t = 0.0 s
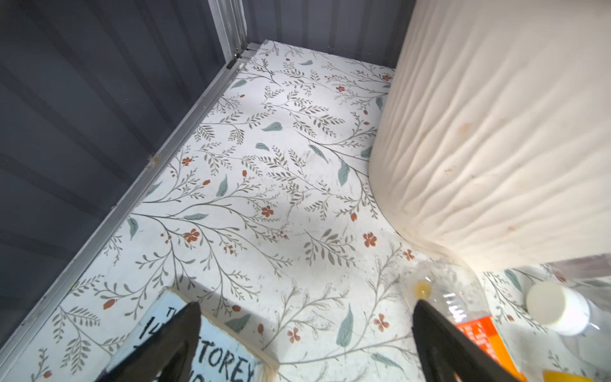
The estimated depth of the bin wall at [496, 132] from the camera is 11.5cm.
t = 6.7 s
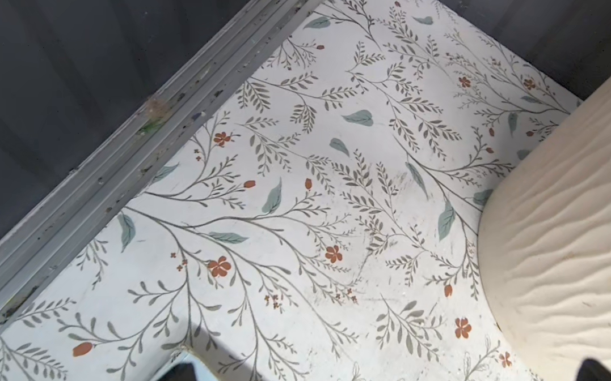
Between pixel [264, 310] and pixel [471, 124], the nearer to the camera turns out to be pixel [264, 310].
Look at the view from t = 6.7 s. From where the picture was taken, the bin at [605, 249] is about 18.9cm away.
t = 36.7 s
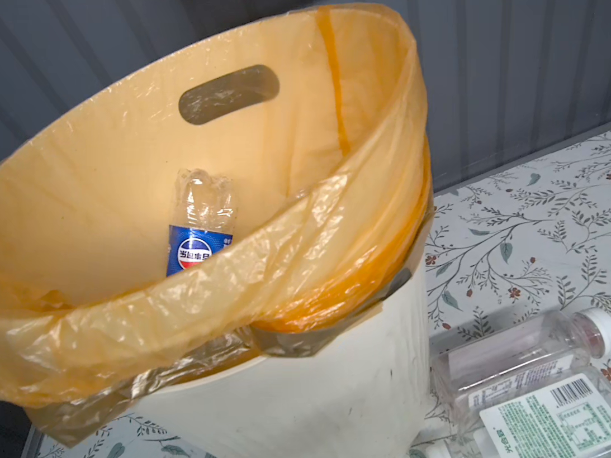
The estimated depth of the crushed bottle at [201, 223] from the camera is 32.4cm.
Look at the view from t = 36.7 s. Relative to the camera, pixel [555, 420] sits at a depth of 26.8cm.
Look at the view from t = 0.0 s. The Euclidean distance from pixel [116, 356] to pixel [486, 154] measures 31.0cm.
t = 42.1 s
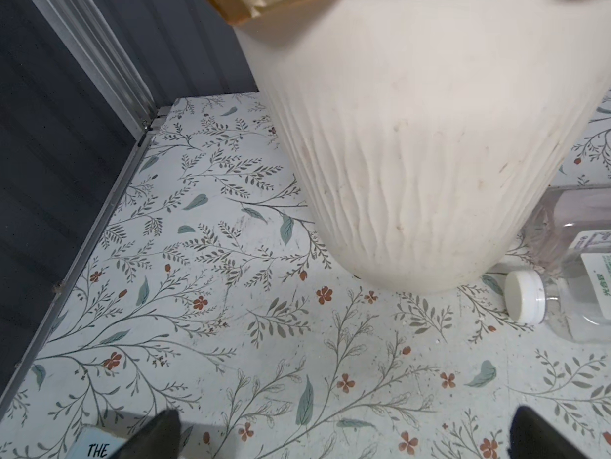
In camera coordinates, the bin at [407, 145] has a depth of 16.0cm.
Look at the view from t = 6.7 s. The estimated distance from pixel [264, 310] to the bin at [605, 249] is 24.0cm.
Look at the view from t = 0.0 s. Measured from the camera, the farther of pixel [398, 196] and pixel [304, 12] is pixel [304, 12].
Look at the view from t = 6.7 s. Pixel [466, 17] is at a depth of 47.3cm.
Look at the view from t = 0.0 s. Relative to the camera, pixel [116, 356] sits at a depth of 18.1cm.
